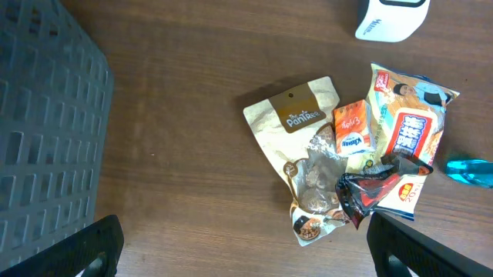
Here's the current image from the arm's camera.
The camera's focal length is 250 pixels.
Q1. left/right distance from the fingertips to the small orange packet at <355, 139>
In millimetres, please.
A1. 153 millimetres right.

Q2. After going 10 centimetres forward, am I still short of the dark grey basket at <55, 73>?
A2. Yes

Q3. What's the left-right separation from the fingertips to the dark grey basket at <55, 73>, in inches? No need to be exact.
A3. 8 inches left to line up with the dark grey basket at <55, 73>.

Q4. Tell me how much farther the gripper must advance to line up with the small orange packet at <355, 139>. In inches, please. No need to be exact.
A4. Around 10 inches forward.

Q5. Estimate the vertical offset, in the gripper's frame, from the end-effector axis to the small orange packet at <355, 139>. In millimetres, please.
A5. The up/down move of the end effector in its own frame that lines it up with the small orange packet at <355, 139> is 83 millimetres down.

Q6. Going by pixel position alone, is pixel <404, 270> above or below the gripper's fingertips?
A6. In the photo, pixel <404, 270> is below the gripper's fingertips.

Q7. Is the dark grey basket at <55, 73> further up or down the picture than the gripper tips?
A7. The dark grey basket at <55, 73> is further up in the picture.

